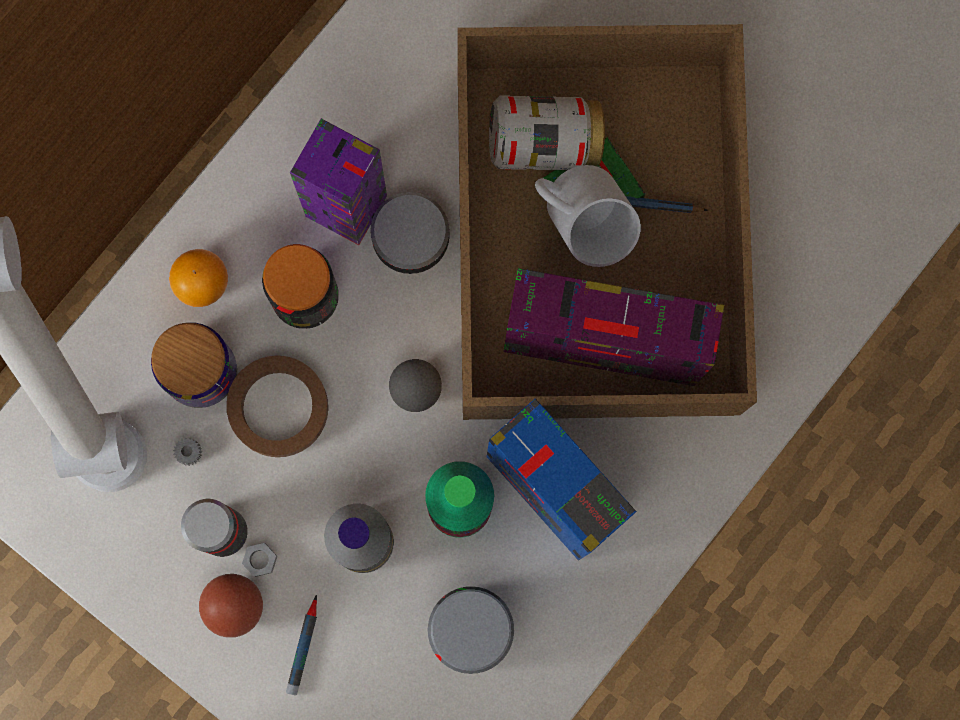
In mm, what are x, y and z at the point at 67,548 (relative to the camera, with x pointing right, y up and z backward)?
(-440, -201, -2024)

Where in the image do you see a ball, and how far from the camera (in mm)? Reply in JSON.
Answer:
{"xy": [415, 385], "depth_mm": 1997}

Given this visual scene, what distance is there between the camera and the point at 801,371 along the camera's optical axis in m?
2.06

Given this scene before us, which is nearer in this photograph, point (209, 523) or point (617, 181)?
point (209, 523)

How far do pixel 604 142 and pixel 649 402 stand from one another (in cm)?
31.0

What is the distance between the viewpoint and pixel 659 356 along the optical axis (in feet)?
6.23

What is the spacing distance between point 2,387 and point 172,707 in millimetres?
507

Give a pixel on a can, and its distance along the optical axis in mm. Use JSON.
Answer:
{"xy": [214, 528], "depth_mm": 1895}

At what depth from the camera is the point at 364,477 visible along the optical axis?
2039 millimetres

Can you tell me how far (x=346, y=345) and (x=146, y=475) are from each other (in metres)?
0.26

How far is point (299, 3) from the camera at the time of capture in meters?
2.69

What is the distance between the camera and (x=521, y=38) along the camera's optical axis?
2.00m

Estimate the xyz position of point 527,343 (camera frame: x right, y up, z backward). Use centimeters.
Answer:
(4.9, 1.7, -196.8)

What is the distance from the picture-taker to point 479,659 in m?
1.87

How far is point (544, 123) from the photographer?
198.0 cm

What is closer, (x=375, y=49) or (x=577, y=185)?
(x=577, y=185)

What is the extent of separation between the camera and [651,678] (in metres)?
2.61

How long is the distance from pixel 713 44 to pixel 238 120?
0.91 meters

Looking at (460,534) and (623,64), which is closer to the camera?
(460,534)
